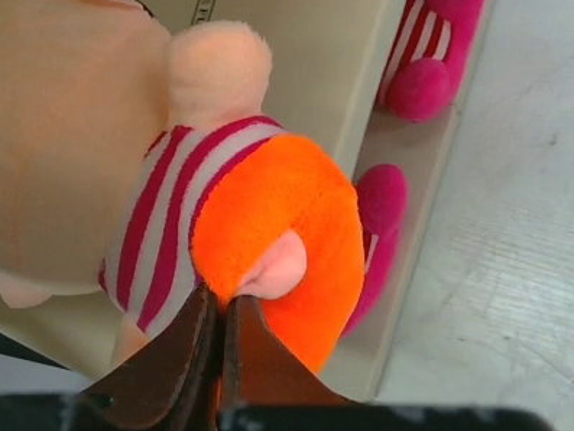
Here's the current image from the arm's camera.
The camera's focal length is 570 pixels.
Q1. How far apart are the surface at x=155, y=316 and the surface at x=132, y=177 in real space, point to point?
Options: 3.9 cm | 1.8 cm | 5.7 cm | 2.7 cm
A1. 3.9 cm

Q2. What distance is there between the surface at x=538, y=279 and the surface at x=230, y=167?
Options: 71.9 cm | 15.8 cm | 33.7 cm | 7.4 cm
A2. 33.7 cm

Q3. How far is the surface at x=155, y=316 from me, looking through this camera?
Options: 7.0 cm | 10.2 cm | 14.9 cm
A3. 14.9 cm

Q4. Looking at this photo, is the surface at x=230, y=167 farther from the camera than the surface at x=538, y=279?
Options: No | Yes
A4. No

